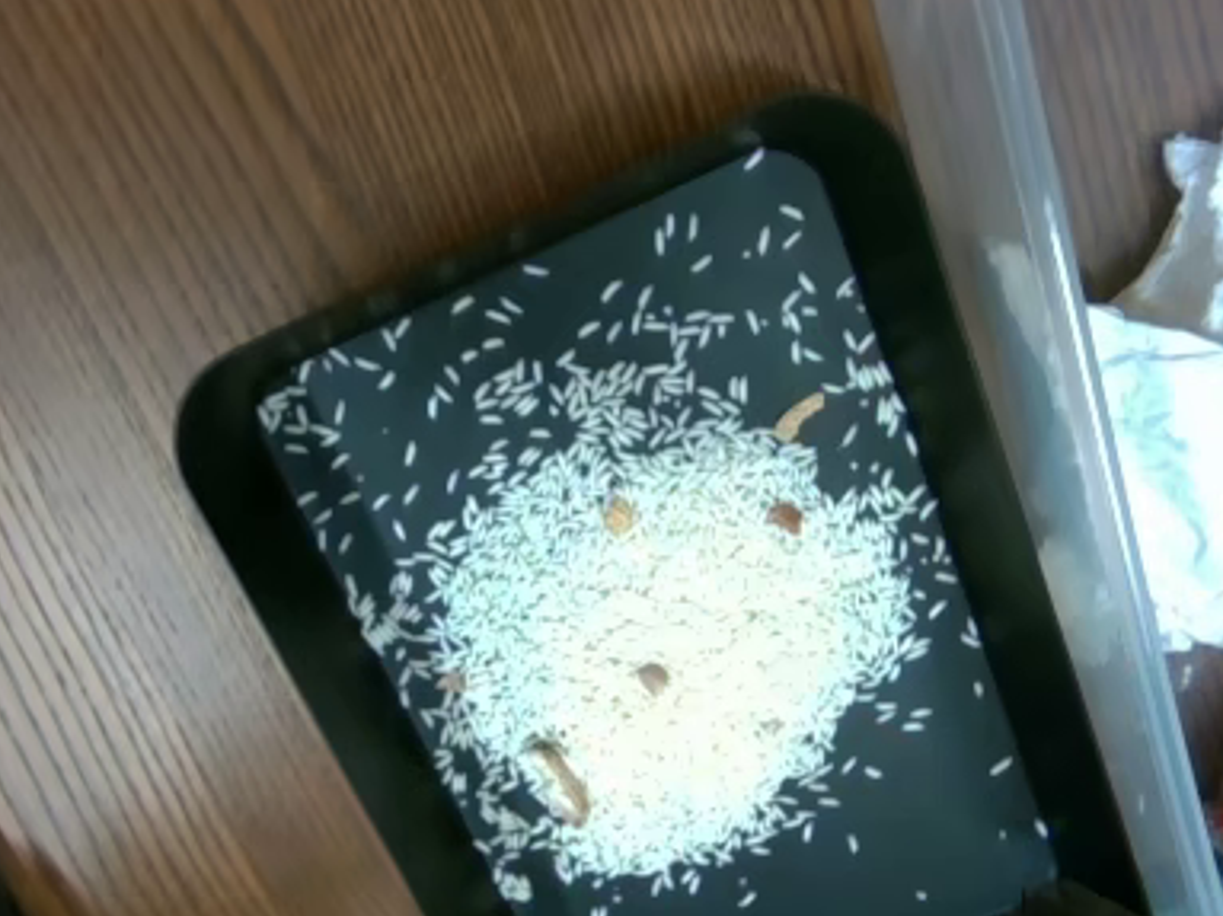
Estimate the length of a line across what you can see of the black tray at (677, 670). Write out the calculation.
Real span ~ 20.8 cm
Edge pixels: (372, 810), (1019, 514)
Span in pixels = sqrt((1019 - 372)**2 + (810 - 514)**2) = 711 px
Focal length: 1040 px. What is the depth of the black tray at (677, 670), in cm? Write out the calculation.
Depth = focal length * real span / span in pixels = 1040 * 20.8 / 711 = 30.4 cm
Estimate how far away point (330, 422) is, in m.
0.294
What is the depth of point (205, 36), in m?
0.267
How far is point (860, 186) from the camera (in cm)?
26.3
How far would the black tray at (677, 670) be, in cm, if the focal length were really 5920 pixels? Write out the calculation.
Depth = focal length * real span / span in pixels = 5920 * 20.8 / 711 = 173.2 cm
